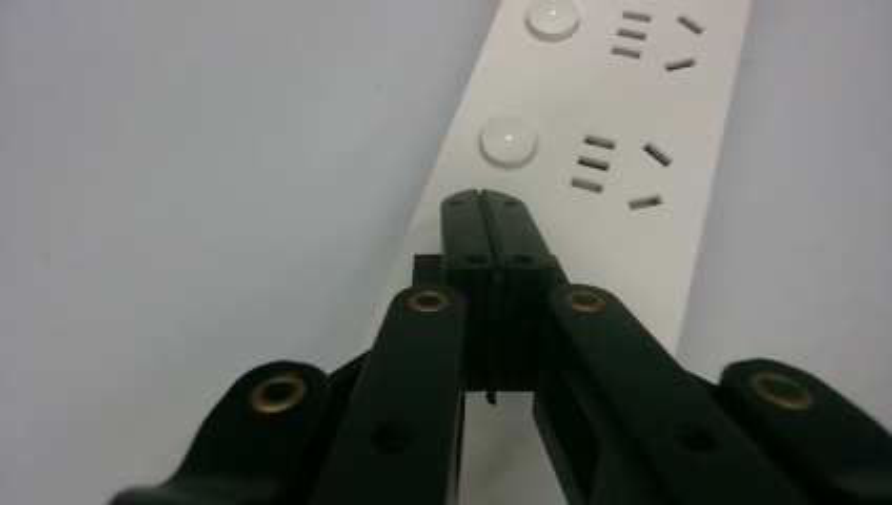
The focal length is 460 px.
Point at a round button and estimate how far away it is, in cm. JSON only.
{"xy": [510, 142], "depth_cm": 12.2}
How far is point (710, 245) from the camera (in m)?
0.139
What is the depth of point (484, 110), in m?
0.129
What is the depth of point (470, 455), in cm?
8.9
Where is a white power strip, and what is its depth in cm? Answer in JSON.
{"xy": [585, 129], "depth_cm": 12.3}
